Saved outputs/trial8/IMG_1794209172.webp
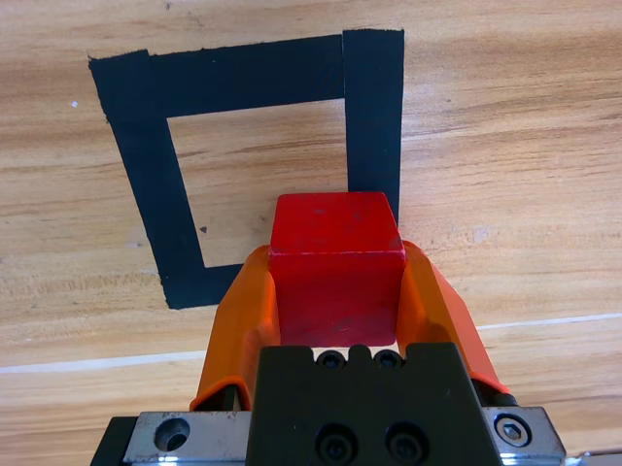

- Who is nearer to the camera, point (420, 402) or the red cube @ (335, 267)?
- Point (420, 402)
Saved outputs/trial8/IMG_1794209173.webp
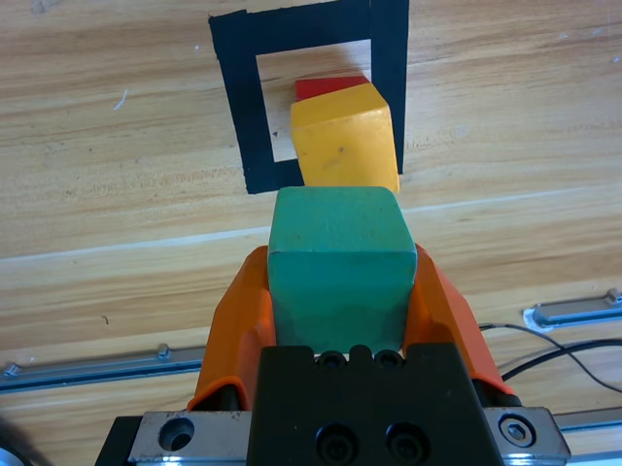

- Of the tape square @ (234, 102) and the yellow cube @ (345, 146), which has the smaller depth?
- The yellow cube
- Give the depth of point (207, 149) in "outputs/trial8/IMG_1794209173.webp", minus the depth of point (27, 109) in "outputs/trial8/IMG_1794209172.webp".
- 10.3cm
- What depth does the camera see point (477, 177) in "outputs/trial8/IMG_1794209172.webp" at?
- Approx. 14.6cm
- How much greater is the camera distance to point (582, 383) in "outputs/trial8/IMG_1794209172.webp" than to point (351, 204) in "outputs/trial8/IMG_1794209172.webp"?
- Approx. 7.5cm
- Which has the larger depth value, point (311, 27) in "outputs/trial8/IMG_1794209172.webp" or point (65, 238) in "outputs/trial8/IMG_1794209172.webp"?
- Point (65, 238) in "outputs/trial8/IMG_1794209172.webp"
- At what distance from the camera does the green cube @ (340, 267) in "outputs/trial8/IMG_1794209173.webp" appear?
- Approx. 10.4cm
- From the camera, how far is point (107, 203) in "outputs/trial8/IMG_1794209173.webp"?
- Approx. 24.8cm
